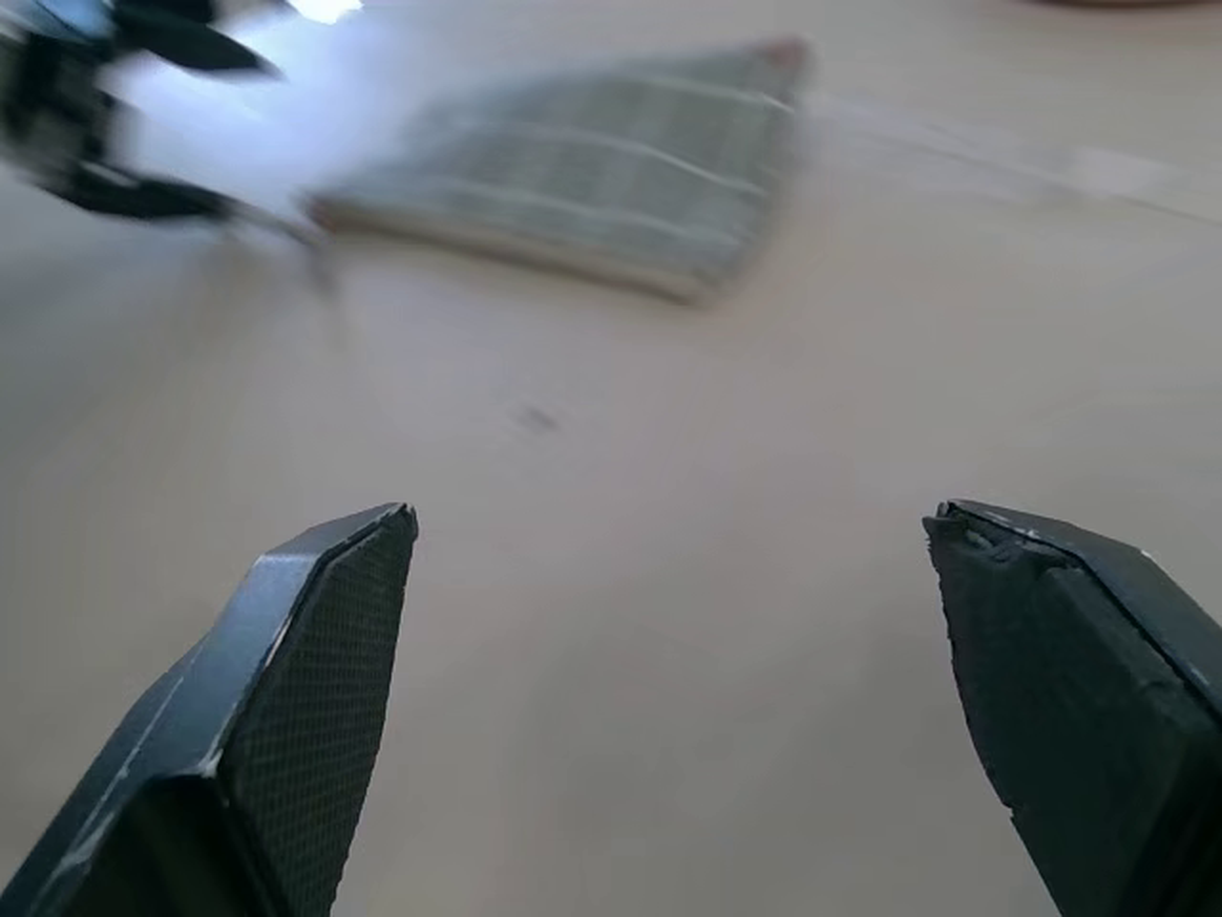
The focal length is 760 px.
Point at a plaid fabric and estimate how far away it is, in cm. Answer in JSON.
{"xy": [634, 170], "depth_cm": 31.5}
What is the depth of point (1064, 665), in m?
0.069
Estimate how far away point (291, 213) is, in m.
0.384
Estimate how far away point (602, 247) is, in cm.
29.4
